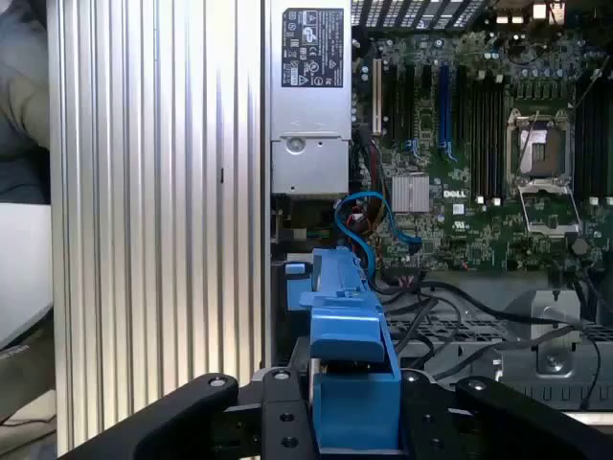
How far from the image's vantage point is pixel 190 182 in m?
0.472

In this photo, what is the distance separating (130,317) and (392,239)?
34.1cm

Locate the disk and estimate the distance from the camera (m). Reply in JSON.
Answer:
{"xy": [351, 331], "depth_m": 0.110}

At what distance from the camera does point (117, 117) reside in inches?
18.48

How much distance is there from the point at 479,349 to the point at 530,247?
16.2 cm

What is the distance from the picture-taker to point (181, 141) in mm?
471

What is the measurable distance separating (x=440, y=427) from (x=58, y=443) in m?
0.569

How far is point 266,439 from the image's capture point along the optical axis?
0.082 meters

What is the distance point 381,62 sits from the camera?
439 mm

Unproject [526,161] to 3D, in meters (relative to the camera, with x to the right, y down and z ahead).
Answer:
(0.265, -0.089, 0.452)

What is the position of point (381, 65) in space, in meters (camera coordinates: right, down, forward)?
(0.088, -0.197, 0.440)

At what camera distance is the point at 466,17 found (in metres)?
0.420

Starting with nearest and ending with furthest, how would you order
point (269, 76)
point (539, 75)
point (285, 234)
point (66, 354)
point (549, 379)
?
point (269, 76) → point (285, 234) → point (549, 379) → point (539, 75) → point (66, 354)

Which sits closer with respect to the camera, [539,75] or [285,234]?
[285,234]

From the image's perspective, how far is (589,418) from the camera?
12.36 inches

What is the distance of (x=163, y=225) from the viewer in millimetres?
473

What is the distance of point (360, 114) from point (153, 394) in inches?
16.91

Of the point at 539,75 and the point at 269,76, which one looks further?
the point at 539,75
